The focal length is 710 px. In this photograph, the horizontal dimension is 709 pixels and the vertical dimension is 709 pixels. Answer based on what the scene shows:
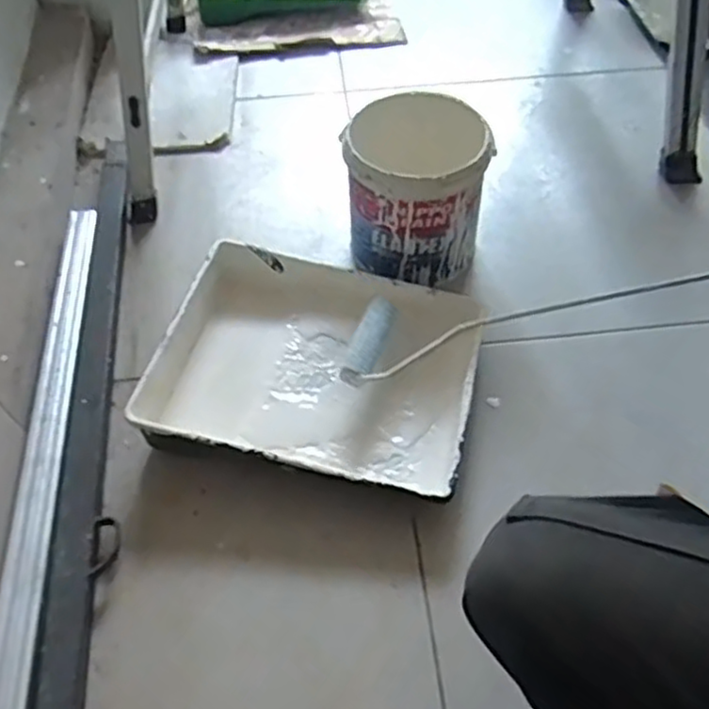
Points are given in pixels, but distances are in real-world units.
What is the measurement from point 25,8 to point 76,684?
3.595ft

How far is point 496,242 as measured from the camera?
101.8 centimetres

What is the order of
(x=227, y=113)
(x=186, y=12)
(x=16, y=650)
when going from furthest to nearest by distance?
1. (x=186, y=12)
2. (x=227, y=113)
3. (x=16, y=650)

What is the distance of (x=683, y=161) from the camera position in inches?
41.79

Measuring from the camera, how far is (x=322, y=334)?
0.88m

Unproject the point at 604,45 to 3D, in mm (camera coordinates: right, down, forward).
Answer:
(485, -601, 1332)

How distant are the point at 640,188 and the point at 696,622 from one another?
2.787 ft

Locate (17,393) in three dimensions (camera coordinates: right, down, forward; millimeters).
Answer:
(-380, 42, 811)

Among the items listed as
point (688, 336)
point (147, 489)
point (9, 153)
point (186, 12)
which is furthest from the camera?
point (186, 12)

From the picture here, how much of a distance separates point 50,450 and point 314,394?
0.948 ft

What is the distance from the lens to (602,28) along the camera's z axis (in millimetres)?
1373

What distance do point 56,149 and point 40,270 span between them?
282mm

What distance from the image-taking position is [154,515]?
0.78 m

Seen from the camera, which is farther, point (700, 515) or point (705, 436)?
point (705, 436)

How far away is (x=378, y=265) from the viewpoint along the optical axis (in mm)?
954

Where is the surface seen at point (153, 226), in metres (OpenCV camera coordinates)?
(-0.300, -0.192, 1.052)

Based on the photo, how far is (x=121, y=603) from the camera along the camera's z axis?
28.37 inches

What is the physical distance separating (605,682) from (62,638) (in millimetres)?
500

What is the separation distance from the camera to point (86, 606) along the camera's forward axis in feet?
2.27

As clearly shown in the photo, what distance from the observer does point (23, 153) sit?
103.1cm

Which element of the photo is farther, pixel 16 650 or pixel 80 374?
pixel 80 374

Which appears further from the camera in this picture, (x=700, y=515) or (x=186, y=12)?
(x=186, y=12)

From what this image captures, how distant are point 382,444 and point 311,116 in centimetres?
68.5
